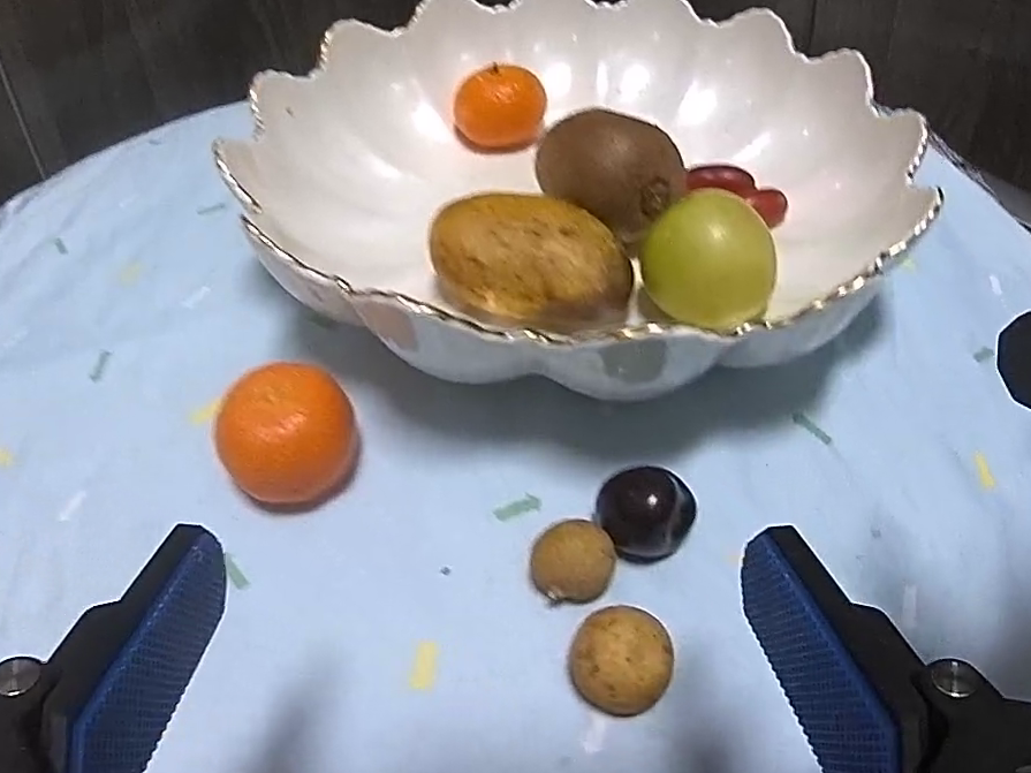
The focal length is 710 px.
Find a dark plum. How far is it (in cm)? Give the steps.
Pixel: (646, 504)
Edges: (610, 536), (685, 484)
Size in pixels = √((685 - 610)² + (536 - 484)²) = 91 px
True size ≈ 2.5 cm
Depth = focal length × true size / size in pixels = 710 × 2.5 / 91 = 19.5 cm
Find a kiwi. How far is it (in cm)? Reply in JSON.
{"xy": [601, 160], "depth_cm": 25.4}
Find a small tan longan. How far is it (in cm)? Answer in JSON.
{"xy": [620, 660], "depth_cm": 15.1}
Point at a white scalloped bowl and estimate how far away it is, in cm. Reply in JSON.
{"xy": [351, 156], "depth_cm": 32.4}
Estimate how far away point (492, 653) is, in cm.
17.4
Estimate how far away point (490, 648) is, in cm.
17.5
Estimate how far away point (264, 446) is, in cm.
19.6
